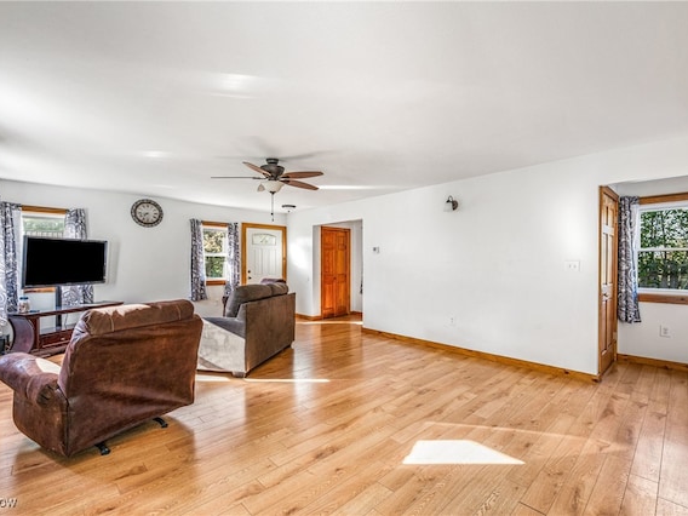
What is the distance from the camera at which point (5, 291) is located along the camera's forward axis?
4295 millimetres

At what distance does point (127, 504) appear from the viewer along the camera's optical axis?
1.78 m

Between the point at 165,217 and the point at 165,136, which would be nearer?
the point at 165,136

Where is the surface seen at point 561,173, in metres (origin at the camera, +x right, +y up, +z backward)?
(2.46, 0.96, -3.92)

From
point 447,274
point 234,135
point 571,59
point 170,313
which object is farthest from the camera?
point 447,274

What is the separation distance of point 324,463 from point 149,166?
12.3 feet

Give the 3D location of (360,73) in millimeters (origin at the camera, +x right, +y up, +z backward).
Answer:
(95, 1118, -2061)

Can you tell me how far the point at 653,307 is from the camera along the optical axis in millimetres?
4285

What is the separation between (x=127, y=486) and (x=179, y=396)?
0.76 meters

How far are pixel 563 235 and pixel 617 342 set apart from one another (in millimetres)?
1806

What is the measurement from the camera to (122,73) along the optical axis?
2.02 m

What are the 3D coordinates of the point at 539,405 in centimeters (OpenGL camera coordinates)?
(175, -132, -310)

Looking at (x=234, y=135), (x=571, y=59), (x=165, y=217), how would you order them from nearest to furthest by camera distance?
(x=571, y=59)
(x=234, y=135)
(x=165, y=217)

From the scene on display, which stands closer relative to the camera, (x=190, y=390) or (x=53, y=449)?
(x=53, y=449)

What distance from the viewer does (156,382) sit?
97.1 inches

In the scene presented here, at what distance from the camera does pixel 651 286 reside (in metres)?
4.44

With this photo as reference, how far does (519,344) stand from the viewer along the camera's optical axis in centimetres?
423

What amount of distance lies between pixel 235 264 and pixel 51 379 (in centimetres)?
489

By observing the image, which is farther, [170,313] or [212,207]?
[212,207]

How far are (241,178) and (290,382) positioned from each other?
261cm

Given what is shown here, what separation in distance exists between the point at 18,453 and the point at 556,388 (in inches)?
178

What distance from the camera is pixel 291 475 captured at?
6.73ft

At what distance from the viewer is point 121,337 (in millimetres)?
2153
